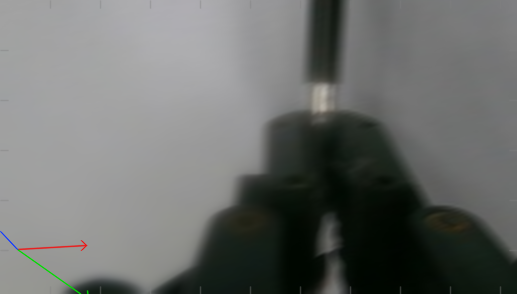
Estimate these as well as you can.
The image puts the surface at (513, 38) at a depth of 125 millimetres.
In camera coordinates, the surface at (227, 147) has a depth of 135 millimetres.
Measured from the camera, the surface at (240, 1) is 129 millimetres away.
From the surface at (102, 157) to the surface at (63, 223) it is 24 millimetres.
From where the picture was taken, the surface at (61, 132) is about 138 millimetres away.
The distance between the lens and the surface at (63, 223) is 141 millimetres.
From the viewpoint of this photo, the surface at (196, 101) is 134 millimetres away.
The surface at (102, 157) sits 138 millimetres from the camera.
